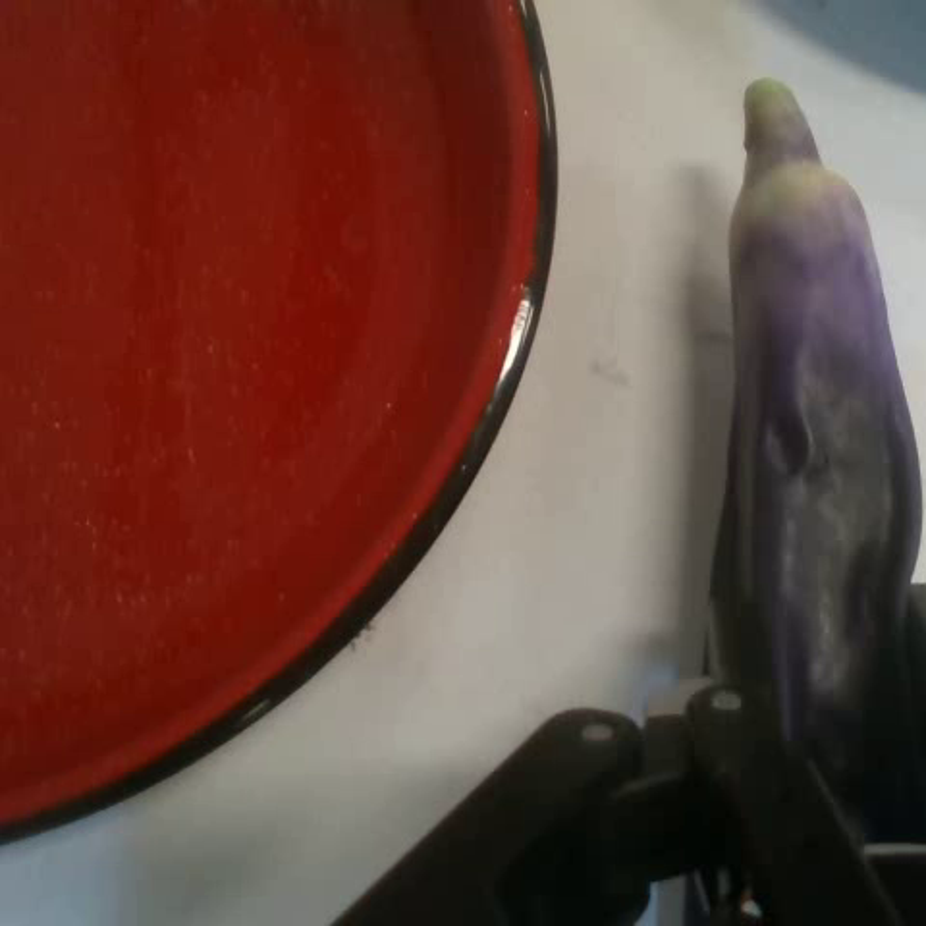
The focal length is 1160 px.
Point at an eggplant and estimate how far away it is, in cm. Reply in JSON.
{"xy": [820, 519], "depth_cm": 16.4}
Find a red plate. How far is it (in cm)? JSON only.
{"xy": [276, 211], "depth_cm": 23.2}
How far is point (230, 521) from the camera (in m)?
0.221
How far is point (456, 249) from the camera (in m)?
0.225
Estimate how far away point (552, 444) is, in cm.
22.9
